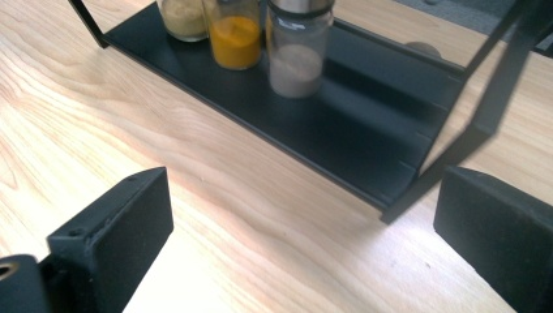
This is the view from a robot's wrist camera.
Along the viewing direction, how far away is the point at (441, 282), in centimetres? Roughly is fine. Number only.
Answer:
22
Estimate the distance that separates the point at (389, 281) and the point at (18, 192). [centimetres] Roughly is fine. Number only.
Answer:
33
How much distance lies between the point at (278, 119) and the point at (254, 134), point to point, in centimetres? Roughly is fine. Number only.
Answer:
3
Between the point at (254, 134) and the point at (389, 281), which is further from where the shot was taken?
Answer:
point at (254, 134)
Estimate the camera's range to the point at (312, 175). [centimetres] Roughly is fine. Number only.
Answer:
27
